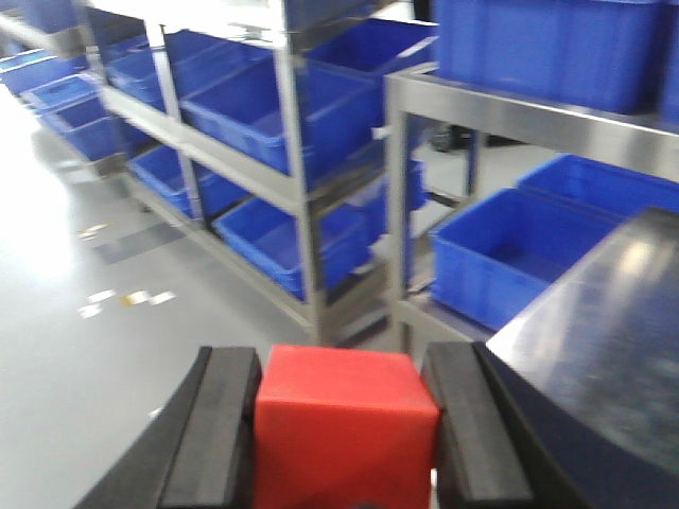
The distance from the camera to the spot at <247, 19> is one thousand one hundred forty-one millimetres.
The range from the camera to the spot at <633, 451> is three hundred eighty millimetres.
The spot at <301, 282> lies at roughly one thousand four hundred seventy-five millimetres from the camera.
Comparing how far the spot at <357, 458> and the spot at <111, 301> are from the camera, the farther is the spot at <111, 301>.
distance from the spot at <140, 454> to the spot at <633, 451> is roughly four hundred three millimetres
